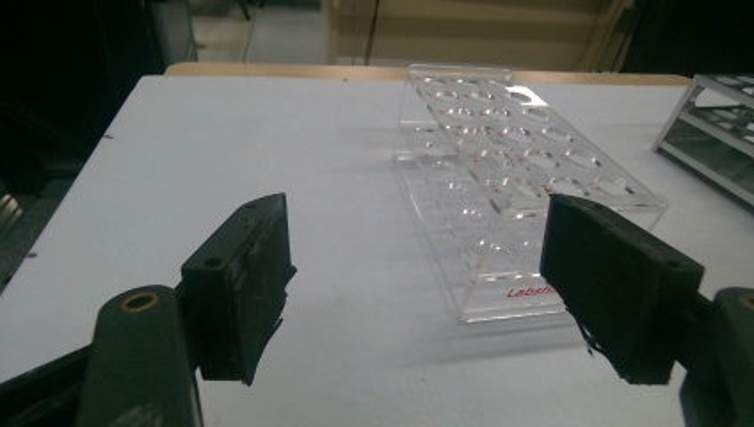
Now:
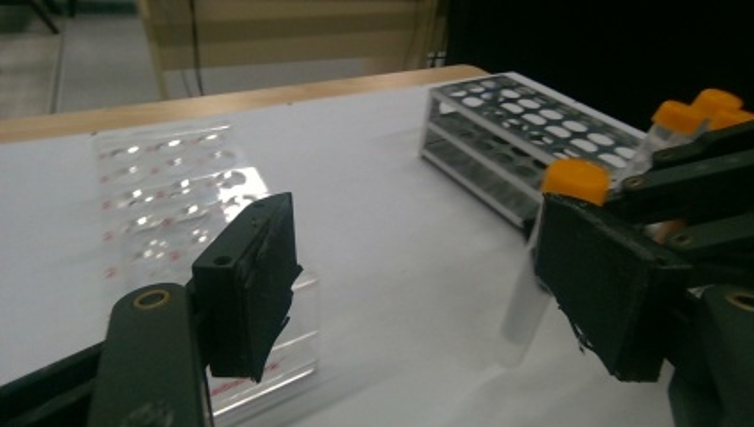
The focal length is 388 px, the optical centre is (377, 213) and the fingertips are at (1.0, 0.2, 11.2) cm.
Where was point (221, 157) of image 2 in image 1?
[514, 98]
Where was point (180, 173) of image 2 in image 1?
[488, 102]
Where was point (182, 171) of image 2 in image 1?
[489, 101]
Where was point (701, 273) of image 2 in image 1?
out of view
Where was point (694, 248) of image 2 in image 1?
out of view
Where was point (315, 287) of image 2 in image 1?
[663, 210]
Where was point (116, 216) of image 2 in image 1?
[453, 121]
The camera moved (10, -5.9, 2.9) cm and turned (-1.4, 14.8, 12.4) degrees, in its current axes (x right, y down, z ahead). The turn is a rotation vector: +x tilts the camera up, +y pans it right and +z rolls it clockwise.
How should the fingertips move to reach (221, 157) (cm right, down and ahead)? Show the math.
Match in image 1: (514, 98)
Lens distortion: small
Corrected for the turn = (514, 98) rotated by (1.4, -14.8, -12.4) degrees = (383, 78)
Disparity in x = 383 - 221 = 162 px
Pixels from centre = 383 - 377 = 6 px
Depth = (focal length × move right - pixels from centre × move ahead) / disparity = (388 × 10 - 6 × 2.9) / 162 = (3880 - 17.4) / 162 = 3862.6 / 162 = 23.8 cm
Right of the camera = (x - centre x) × depth / focal length = (221 - 377) × 23.8 / 388 = -9.6 cm
Down from the camera = (y - centre y) × depth / focal length = (157 - 213) × 23.8 / 388 = -3.4 cm
From the fingertips = (right, down, depth) - fingertips = (-9.6, -3.4, 23.8) - (1.0, 0.2, 11.2) = (-10.6, -3.6, 12.6) cm
Between the fingers? no
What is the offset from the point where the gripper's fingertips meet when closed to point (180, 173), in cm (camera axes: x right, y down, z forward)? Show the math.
Match in image 1: (488, 102)
Lens distortion: small
Corrected for the turn = (488, 102) rotated by (1.4, -14.8, -12.4) degrees = (360, 85)
Disparity in x = 360 - 180 = 180 px
Pixels from centre = 360 - 377 = -17 px
Depth = (focal length × move right - pixels from centre × move ahead) / disparity = (388 × 10 - (-17) × 2.9) / 180 = (3880 - (-49.3)) / 180 = 3929.3 / 180 = 21.8 cm
Right of the camera = (x - centre x) × depth / focal length = (180 - 377) × 21.8 / 388 = -11.1 cm
Down from the camera = (y - centre y) × depth / focal length = (173 - 213) × 21.8 / 388 = -2.2 cm
From the fingertips = (right, down, depth) - fingertips = (-11.1, -2.2, 21.8) - (1.0, 0.2, 11.2) = (-12.1, -2.4, 10.6) cm
Between the fingers? no
